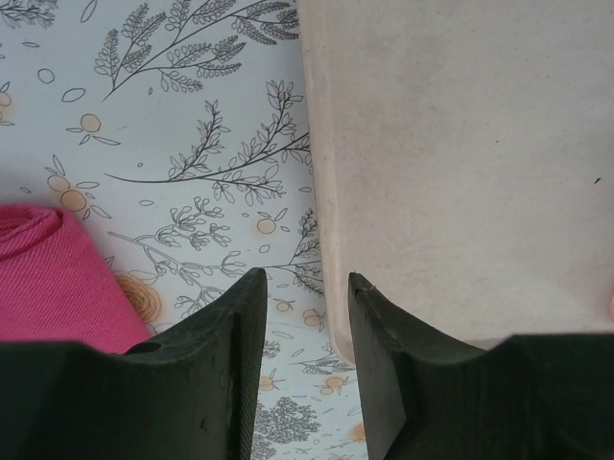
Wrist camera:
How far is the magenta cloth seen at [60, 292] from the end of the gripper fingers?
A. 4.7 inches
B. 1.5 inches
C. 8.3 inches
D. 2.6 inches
A.
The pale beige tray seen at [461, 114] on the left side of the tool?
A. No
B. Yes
A.
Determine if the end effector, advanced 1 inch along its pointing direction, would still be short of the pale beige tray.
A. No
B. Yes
B.
